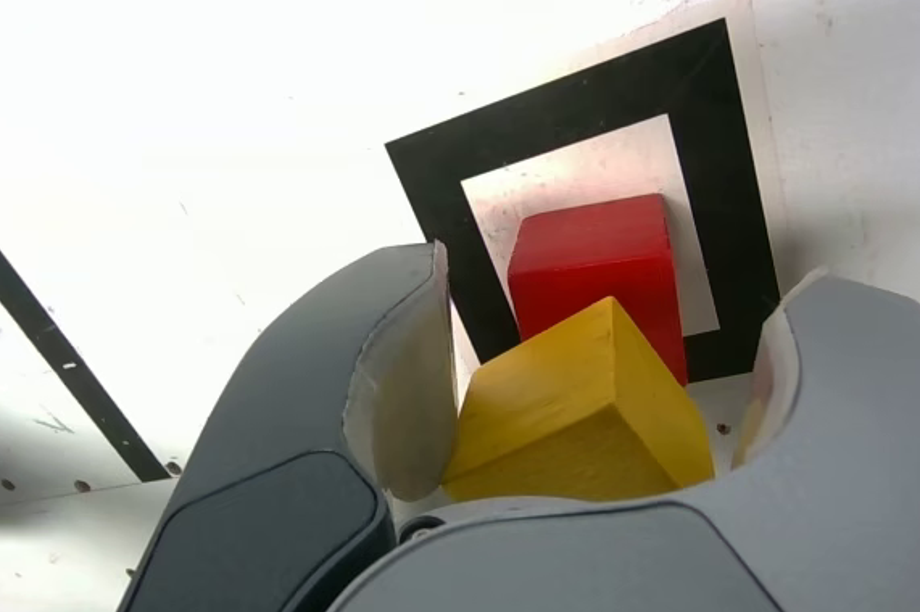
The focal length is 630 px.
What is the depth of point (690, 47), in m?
0.16
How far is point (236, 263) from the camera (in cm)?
22.5
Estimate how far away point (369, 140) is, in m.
0.19
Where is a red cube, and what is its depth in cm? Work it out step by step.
Location: (585, 255)
Endpoints: (515, 310), (675, 288)
Size in pixels = √((675 − 515)² + (310 − 288)²) = 162 px
True size ≈ 3.9 cm
Depth = focal length × true size ÷ size in pixels = 630 × 3.9 ÷ 162 = 15.2 cm
